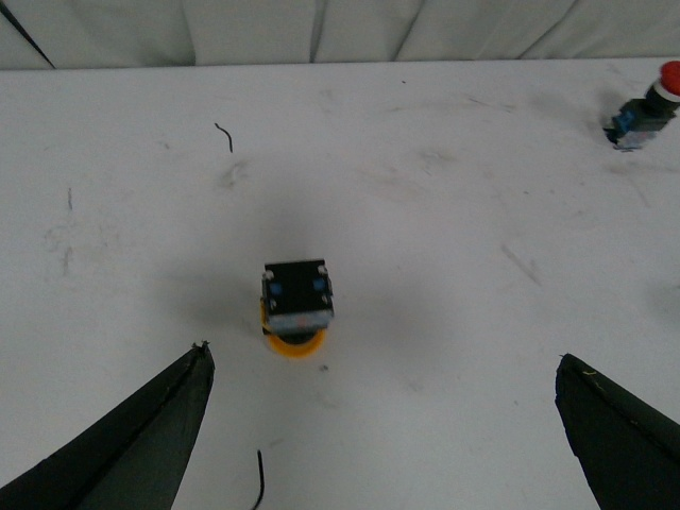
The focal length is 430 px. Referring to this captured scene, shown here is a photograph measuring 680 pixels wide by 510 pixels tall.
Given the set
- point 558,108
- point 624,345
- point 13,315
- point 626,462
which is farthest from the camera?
point 558,108

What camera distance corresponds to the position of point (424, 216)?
0.34m

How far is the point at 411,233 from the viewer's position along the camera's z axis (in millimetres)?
334

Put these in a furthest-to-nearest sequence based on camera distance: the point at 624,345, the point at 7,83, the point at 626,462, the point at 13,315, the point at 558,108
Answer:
1. the point at 558,108
2. the point at 7,83
3. the point at 624,345
4. the point at 13,315
5. the point at 626,462

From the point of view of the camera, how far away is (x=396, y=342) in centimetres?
29.1

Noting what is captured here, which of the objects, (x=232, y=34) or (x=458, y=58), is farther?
(x=458, y=58)

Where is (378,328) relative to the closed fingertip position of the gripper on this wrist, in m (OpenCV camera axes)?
(0.017, 0.026, 0.192)

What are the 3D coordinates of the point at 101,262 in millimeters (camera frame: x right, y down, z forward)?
(-166, 2, 291)

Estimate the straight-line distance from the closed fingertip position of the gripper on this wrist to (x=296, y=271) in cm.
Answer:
12.7

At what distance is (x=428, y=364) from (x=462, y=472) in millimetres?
67

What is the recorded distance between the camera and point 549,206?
366mm

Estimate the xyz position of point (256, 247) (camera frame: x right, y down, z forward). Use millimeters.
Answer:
(-62, -10, 311)

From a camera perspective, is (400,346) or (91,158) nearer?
(400,346)

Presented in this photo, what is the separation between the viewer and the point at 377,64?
420 millimetres

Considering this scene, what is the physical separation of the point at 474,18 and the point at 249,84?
21.2 centimetres

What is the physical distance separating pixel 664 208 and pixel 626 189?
0.120 ft

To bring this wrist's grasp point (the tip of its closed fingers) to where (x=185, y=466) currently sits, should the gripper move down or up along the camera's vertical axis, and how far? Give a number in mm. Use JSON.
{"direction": "down", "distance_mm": 23}

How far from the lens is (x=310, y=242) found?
319mm

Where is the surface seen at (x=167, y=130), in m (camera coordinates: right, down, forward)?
(-0.145, -0.109, 0.351)

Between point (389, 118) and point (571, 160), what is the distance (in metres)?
0.18

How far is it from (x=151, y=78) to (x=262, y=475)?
34.0 centimetres

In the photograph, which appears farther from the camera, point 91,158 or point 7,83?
point 7,83

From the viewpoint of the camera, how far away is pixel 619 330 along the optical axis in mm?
318

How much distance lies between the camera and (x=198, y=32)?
348 mm

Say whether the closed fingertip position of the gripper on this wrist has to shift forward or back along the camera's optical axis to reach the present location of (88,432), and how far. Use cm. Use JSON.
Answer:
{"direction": "back", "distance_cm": 3.2}

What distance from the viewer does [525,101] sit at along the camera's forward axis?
42.4cm

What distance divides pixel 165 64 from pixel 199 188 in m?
0.14
